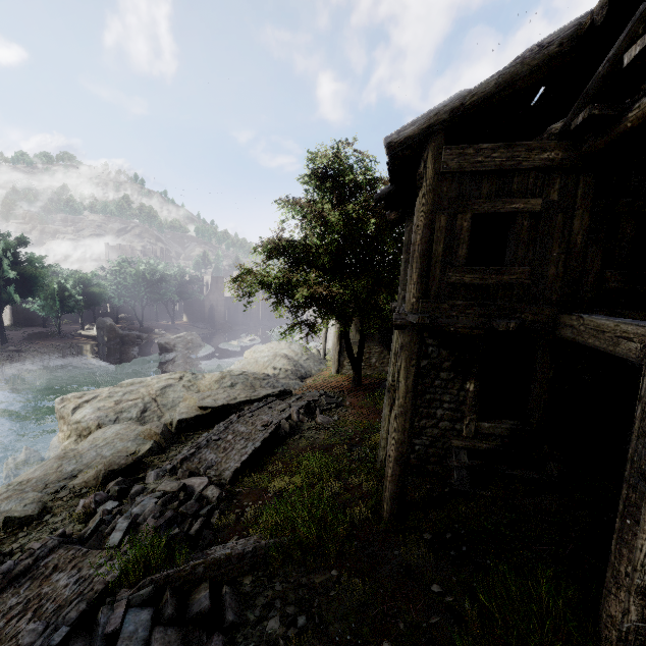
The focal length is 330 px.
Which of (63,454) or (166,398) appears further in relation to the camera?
(166,398)

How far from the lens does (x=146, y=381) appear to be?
17343mm

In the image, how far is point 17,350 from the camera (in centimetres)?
3255

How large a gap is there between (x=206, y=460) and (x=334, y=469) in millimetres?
3966

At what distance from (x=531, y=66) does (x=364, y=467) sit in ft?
30.3

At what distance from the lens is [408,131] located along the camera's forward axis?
18.7 ft

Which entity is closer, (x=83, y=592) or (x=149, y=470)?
(x=83, y=592)

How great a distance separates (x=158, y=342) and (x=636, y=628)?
4335 cm

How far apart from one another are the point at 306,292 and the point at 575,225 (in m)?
9.57

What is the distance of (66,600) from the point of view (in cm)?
508

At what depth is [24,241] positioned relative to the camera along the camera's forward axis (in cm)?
3419

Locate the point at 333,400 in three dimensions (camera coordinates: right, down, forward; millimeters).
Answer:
(574, 3967, 16527)

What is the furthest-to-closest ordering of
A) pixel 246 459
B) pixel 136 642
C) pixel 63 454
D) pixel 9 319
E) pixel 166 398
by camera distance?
pixel 9 319 > pixel 166 398 > pixel 63 454 > pixel 246 459 > pixel 136 642

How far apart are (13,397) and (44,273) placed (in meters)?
18.2

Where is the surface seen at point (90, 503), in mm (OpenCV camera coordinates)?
(-5653, 4410, 7944)

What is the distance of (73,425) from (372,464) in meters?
13.5

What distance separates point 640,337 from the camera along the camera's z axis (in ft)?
11.5

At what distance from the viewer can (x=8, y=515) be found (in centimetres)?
774

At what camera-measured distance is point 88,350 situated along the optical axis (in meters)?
38.9

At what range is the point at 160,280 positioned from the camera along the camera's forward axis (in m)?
53.2

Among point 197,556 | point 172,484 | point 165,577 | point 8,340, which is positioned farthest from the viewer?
point 8,340

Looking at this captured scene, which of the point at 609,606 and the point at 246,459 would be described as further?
the point at 246,459

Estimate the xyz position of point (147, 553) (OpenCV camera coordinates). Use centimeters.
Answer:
(-308, 407, 574)
